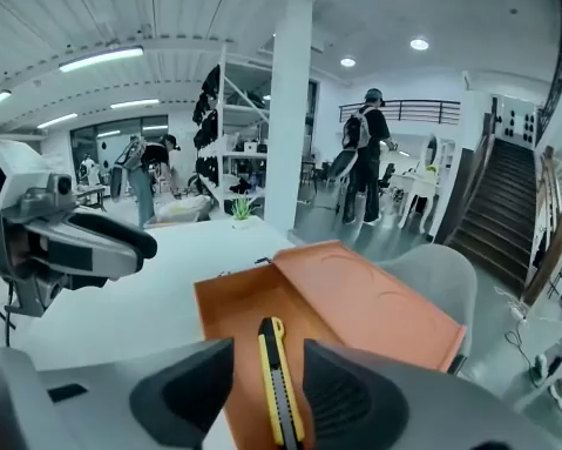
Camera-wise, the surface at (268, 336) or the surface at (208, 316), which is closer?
the surface at (268, 336)
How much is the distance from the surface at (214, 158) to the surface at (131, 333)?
approx. 1767 mm
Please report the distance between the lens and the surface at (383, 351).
approx. 129 mm
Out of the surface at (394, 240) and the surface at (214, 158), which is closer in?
the surface at (214, 158)
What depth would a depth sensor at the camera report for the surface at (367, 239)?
approx. 2094 mm
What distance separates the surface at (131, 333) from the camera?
approx. 171 mm
